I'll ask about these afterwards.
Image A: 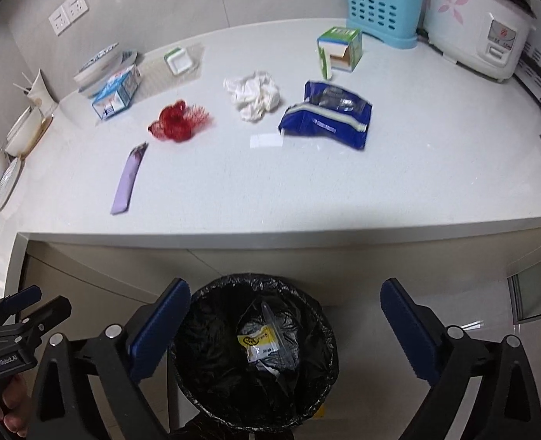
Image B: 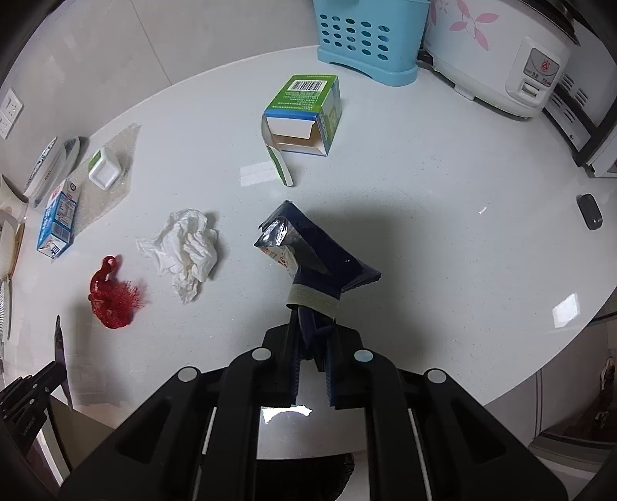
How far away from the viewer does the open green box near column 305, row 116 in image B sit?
16.6 cm

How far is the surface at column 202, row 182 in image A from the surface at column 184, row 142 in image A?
7.3 cm

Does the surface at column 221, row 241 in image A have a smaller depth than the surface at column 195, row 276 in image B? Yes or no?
no

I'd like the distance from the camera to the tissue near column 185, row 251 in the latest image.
15.5 cm

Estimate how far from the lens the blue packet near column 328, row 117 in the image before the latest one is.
21.5 cm

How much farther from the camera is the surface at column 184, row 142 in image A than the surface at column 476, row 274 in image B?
10.2 cm

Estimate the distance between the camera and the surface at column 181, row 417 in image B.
4.4 cm

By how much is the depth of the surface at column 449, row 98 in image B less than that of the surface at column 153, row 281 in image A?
33.1 cm

